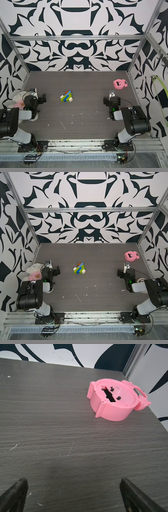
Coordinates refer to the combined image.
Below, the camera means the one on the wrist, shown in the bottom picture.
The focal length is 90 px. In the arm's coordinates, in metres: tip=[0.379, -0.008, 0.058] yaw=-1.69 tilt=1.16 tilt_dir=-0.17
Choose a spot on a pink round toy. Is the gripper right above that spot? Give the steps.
Pink round toy: pixel (114, 400)
Where the gripper would land: (78, 490)
Gap right in the picture ~ 0.074 m
Gap up in the picture ~ 0.154 m
Picture right, in the arm's axes = (cos(yaw), sin(yaw)) = (cos(-1.69), sin(-1.69)) = (-0.119, -0.993)
Picture up, in the arm's axes = (-sin(yaw), cos(yaw)) = (0.993, -0.119)
Move = gap right * picture right + gap up * picture up = 0.074 * (-0.119, -0.993) + 0.154 * (0.993, -0.119) = (0.144, -0.092) m
New position = tip + move = (0.379, -0.008) + (0.144, -0.092) = (0.523, -0.100) m
Distance to move = sqrt(0.144**2 + (-0.092)**2) = 0.171 m
Lined up (within 0.02 m)? 0.171 >= 0.02, so no
